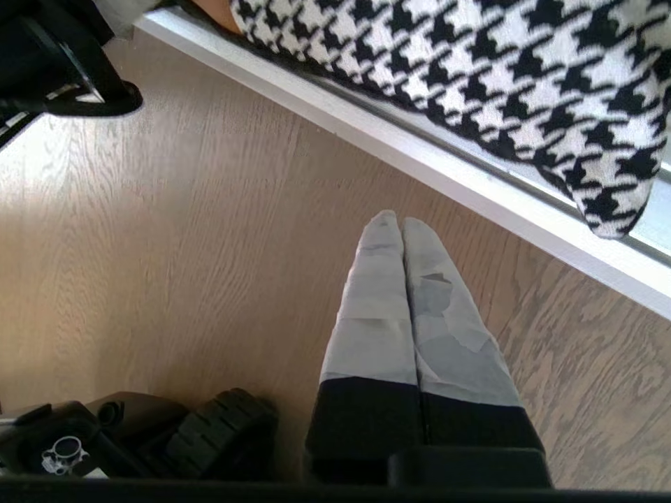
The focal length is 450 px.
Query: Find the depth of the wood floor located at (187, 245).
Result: 0.585 metres
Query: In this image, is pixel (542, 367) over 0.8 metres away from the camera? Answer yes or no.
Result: No
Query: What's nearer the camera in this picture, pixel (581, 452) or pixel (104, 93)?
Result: Pixel (104, 93)
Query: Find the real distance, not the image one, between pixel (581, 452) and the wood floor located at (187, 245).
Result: 0.483 metres
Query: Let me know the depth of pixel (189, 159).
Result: 0.547 metres
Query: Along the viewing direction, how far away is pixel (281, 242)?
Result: 0.497 metres
